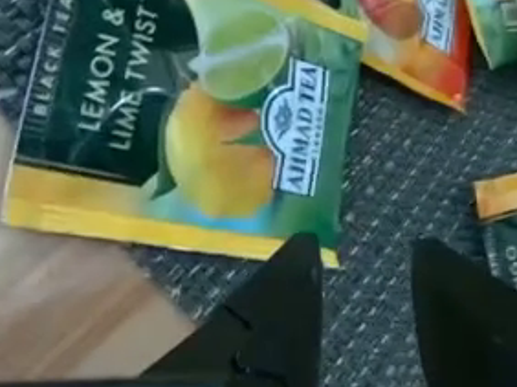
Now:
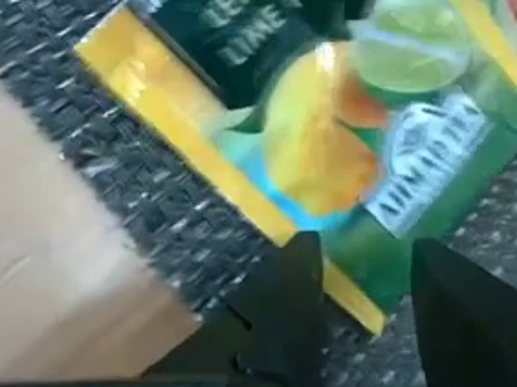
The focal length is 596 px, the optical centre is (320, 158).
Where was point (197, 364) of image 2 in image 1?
on the gripper
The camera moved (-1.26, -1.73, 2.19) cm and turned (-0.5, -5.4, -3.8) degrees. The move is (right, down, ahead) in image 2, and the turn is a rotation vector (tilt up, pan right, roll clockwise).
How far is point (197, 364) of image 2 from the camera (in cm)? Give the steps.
Same point in image 1: it moves with the camera, so can't triangulate
Depth by eye: about 6.2 cm
